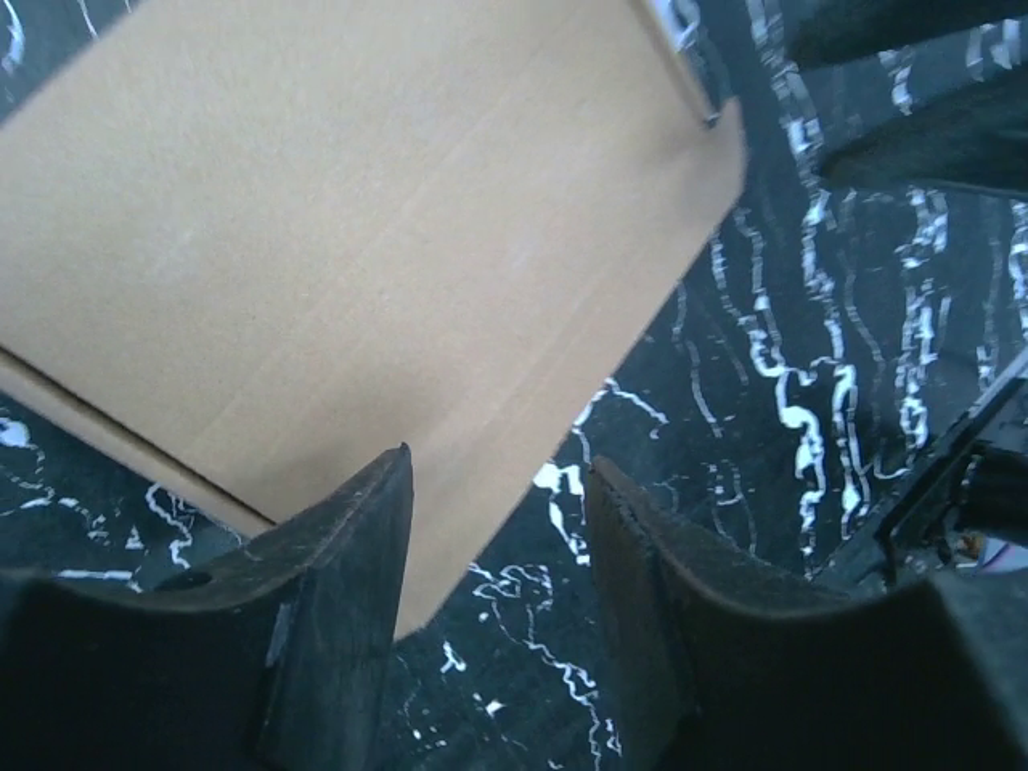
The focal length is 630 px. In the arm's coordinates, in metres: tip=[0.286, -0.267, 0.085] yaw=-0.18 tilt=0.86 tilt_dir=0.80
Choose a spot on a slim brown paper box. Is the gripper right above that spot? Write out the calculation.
Slim brown paper box: at (315, 233)
Where the gripper would land: (419, 432)
Error right in the image ≈ -0.027 m
Error up in the image ≈ 0.056 m
Image right, in the arm's axes = (cos(yaw), sin(yaw)) = (cos(-0.18), sin(-0.18)) = (0.984, -0.179)
Image up, in the arm's axes = (-sin(yaw), cos(yaw)) = (0.179, 0.984)
Move = error right × image right + error up × image up = -0.027 × (0.984, -0.179) + 0.056 × (0.179, 0.984) = (-0.017, 0.060) m
New position = tip + move = (0.286, -0.267) + (-0.017, 0.060) = (0.269, -0.207) m
Distance to move = √((-0.017)² + 0.060²) = 0.062 m
Lined up (within 0.02 m)? 0.062 ≥ 0.02, so no
